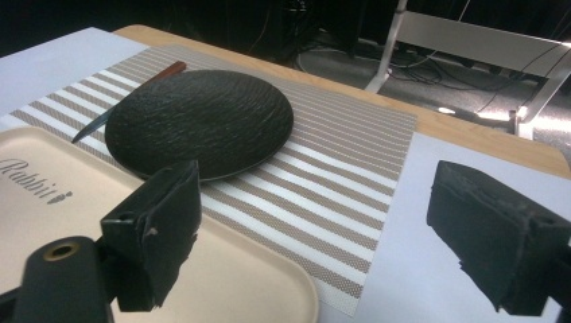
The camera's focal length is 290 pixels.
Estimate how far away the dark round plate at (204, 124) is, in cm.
31.8
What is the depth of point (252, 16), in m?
1.49
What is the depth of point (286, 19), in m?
1.67
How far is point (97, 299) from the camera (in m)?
0.05
